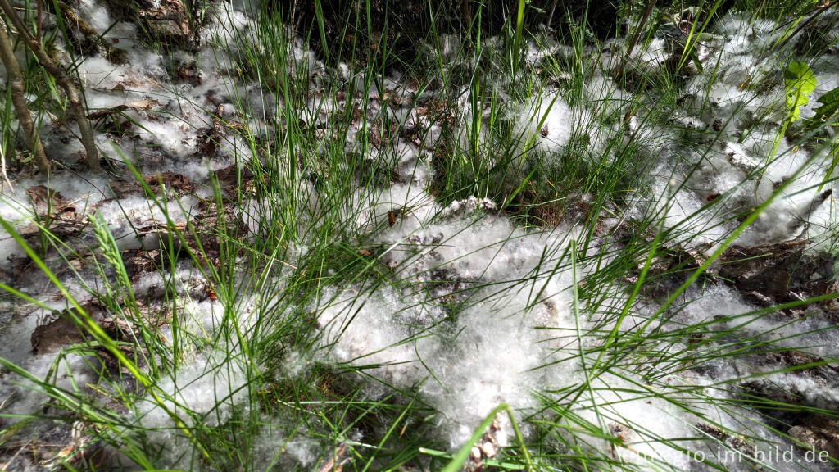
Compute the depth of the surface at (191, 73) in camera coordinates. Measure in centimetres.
Roughly 59.1cm from the viewpoint.
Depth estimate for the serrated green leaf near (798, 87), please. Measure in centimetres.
55.9cm, roughly.
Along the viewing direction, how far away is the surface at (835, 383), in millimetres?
Maybe 440mm.
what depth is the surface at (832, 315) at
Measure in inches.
The surface at (832, 315) sits about 19.1in away.
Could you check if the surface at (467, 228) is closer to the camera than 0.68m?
Yes
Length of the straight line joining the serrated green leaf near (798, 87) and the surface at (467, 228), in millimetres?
Close to 430mm.
